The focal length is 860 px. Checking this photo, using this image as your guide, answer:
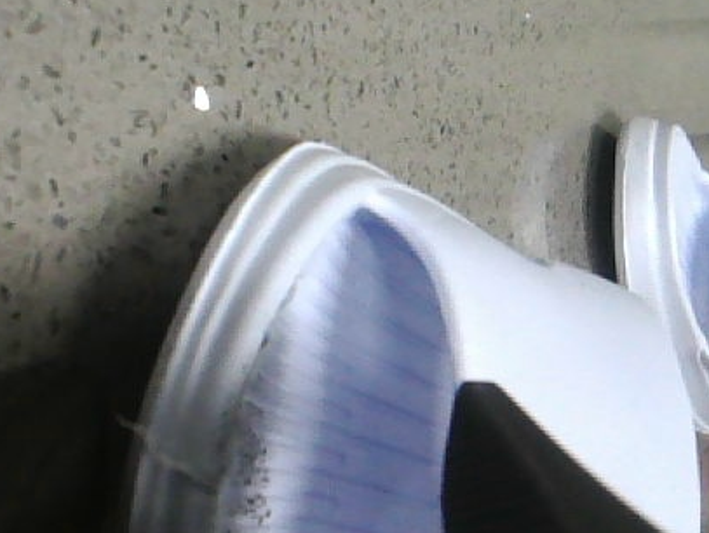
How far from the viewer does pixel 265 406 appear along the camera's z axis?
0.458ft

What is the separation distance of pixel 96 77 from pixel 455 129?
0.13 m

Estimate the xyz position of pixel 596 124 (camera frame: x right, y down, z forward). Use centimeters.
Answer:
(9.4, -5.6, 34.2)

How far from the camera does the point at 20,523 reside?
0.08 meters

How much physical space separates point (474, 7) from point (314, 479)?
0.497ft

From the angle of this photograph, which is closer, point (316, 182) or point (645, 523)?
point (645, 523)

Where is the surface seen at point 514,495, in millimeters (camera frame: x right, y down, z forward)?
(16, 24, 94)

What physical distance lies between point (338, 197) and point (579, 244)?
0.21 m

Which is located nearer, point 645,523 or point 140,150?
point 645,523

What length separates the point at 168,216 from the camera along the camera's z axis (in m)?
0.14

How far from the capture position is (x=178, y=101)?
0.14 m

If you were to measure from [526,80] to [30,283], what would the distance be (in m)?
0.20

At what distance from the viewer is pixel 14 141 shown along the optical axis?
116 millimetres

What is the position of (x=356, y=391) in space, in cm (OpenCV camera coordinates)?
(0.0, 2.1, 15.2)

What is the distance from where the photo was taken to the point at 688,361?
367 millimetres

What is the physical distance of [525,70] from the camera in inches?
10.90

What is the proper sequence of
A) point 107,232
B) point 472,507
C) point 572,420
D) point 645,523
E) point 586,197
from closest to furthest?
1. point 645,523
2. point 472,507
3. point 107,232
4. point 572,420
5. point 586,197

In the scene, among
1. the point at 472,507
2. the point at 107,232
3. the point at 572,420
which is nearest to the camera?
the point at 472,507

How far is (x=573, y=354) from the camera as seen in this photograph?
17.5 centimetres

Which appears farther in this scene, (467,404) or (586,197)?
(586,197)

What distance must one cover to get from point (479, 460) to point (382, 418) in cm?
4.8

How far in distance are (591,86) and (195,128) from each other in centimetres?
22.6

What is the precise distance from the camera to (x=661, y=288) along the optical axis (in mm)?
328
